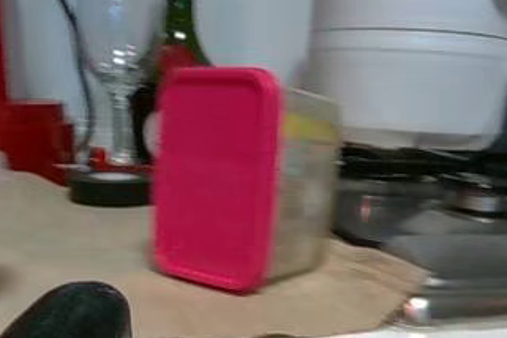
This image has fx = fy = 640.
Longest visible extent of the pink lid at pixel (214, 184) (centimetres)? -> It comes to about 9.1 cm.
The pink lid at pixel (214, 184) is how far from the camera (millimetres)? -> About 273 mm.
